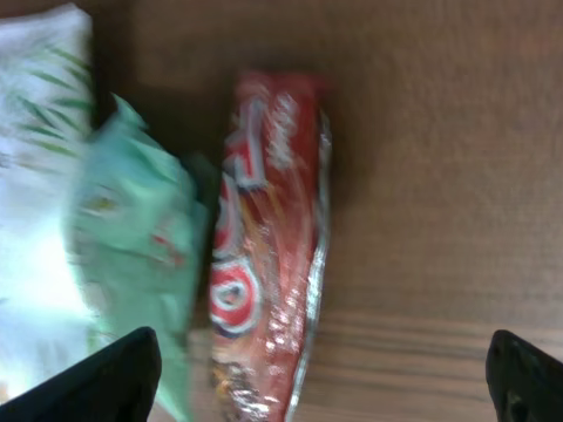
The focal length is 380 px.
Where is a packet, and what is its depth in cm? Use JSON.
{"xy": [271, 227], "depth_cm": 13.8}
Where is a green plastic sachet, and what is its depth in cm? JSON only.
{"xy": [141, 220], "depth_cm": 13.8}
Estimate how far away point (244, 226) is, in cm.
13.7
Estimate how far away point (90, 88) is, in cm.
18.7
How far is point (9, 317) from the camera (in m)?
0.168
